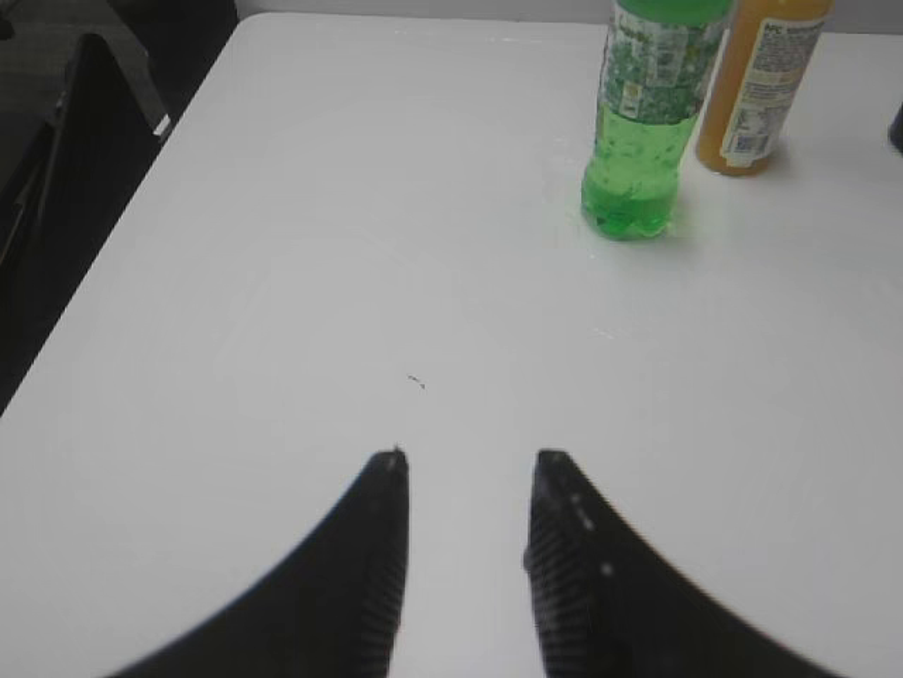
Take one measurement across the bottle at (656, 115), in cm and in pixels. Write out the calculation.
Actual size ≈ 5.4 cm
Endpoints: (599, 105), (694, 123)
Apparent size = √((694 − 599)² + (123 − 105)²) = 97 px
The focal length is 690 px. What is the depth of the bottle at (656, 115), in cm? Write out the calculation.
Depth = focal length × actual size / apparent size = 690 × 5.4 / 97 = 38.4 cm
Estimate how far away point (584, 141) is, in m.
0.533
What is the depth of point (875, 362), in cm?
40.0
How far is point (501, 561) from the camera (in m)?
0.336
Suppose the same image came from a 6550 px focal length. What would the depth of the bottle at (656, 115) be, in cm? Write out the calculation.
Depth = focal length × actual size / apparent size = 6550 × 5.4 / 97 = 364.6 cm
